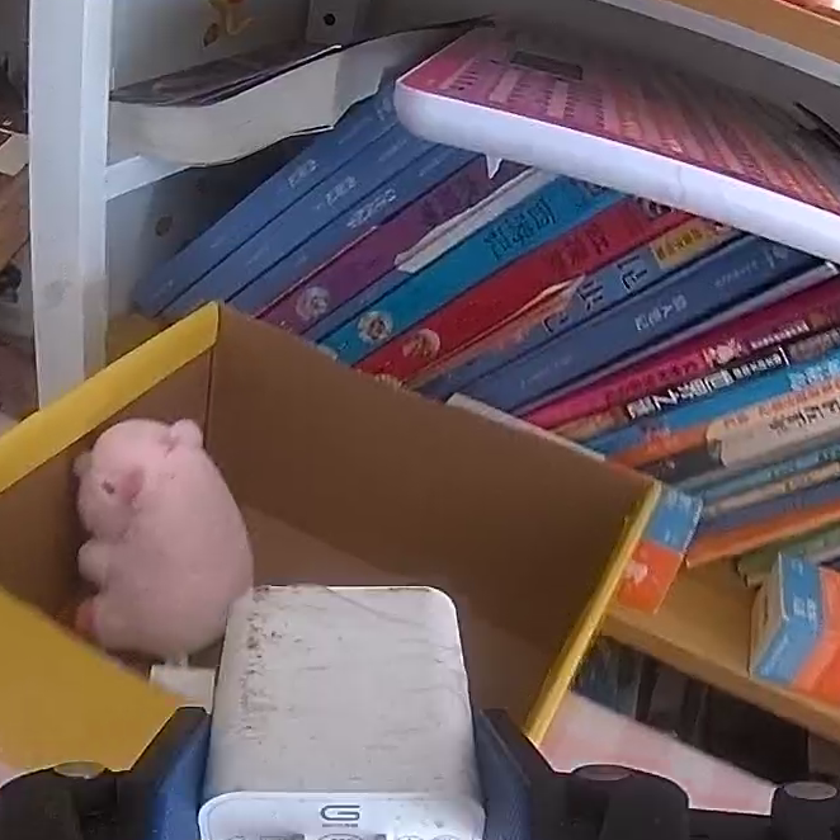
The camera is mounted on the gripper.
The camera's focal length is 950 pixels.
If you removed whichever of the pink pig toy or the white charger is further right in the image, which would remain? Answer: the pink pig toy
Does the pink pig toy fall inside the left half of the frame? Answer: yes
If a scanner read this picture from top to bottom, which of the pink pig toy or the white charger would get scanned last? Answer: the white charger
